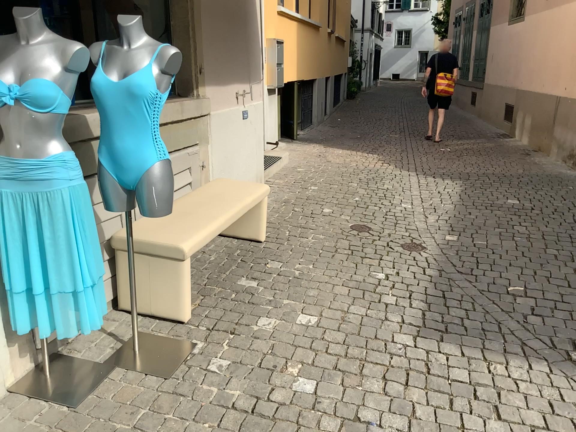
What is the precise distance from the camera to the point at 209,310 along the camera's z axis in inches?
111

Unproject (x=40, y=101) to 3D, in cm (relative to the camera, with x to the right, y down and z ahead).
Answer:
(-85, -40, 169)

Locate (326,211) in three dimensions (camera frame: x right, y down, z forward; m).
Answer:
(0.42, -0.05, 4.65)

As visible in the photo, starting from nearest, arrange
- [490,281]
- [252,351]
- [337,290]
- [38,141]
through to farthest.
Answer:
1. [38,141]
2. [252,351]
3. [337,290]
4. [490,281]

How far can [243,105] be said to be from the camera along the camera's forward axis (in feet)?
14.0

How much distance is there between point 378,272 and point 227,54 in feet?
6.97

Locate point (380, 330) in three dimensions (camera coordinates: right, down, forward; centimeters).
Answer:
(55, 64, 269)

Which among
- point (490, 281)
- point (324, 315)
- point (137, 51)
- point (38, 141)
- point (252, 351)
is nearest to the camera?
point (38, 141)

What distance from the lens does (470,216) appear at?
4.72 meters

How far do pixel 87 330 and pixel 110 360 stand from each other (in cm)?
39

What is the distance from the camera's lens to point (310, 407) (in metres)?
2.08

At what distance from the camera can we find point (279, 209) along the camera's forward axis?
464 centimetres

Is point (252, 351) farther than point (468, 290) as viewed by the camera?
No

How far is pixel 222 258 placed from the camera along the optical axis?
138 inches

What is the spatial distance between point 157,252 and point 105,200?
17.1 inches

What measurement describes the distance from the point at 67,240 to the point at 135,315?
0.81m

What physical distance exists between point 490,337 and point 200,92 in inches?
99.4

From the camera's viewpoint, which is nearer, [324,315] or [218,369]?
[218,369]

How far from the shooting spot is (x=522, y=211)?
192 inches

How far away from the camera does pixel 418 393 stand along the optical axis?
2209mm

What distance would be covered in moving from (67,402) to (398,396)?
1444 mm

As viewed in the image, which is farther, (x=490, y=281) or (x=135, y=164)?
(x=490, y=281)

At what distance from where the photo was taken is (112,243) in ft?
8.57
